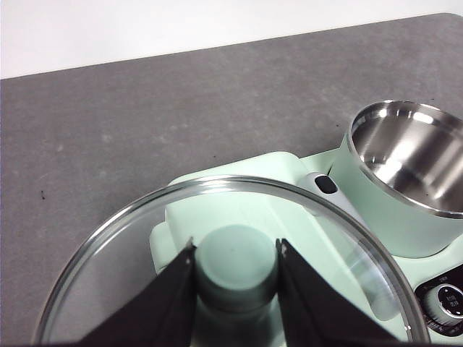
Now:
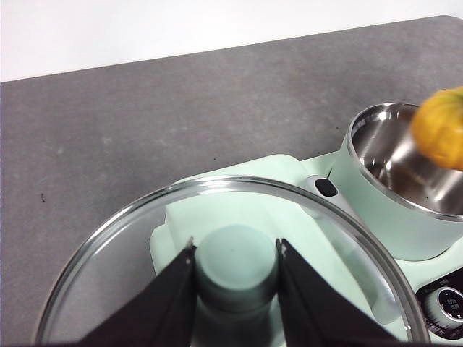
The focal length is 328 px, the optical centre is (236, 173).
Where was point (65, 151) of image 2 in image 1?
[65, 148]
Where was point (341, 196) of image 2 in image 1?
[341, 193]
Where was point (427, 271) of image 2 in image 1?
[427, 268]
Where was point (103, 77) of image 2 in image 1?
[103, 74]
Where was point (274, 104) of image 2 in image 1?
[274, 101]
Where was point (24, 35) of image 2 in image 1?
[23, 31]
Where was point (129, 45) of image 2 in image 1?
[129, 42]
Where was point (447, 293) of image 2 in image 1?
[446, 290]
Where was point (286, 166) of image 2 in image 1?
[286, 163]
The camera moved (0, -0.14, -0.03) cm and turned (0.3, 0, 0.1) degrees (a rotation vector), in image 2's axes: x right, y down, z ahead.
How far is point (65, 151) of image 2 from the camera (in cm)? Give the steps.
Same point in image 1: (65, 148)
Lens distortion: small
Corrected for the turn = (65, 148) rotated by (-0.3, 0, -0.1) degrees = (65, 150)
Shift in y = 150 - 151 = -1 px, too small to triangulate
Depth ≈ 48.2 cm
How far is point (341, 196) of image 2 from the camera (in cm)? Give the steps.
Same point in image 1: (341, 193)
Lens distortion: small
Corrected for the turn = (341, 193) rotated by (-0.3, 0, -0.1) degrees = (341, 195)
Shift in y = 195 - 196 = -1 px, too small to triangulate
Depth ≈ 31.2 cm
